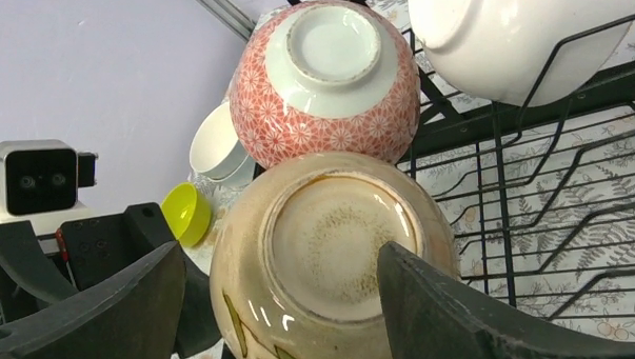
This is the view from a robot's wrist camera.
Estimate the real-world distance between point x=624, y=201 and point x=331, y=219. Measure in centimeters. Answer in JSON. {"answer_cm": 31.2}
Estimate the real-world distance between point x=476, y=22 and point x=138, y=247. Measure in centimeters. Answer in JSON. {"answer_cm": 21.7}
Estimate the real-world distance between point x=230, y=320 and point x=292, y=253. Measure in centimeters. Answer in JSON. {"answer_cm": 3.6}
What is the depth value of point x=476, y=22? Measure in centimeters. Answer in JSON. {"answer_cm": 19.0}
Camera distance of point x=138, y=247? Measure in centimeters. Answer in JSON. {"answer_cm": 26.9}
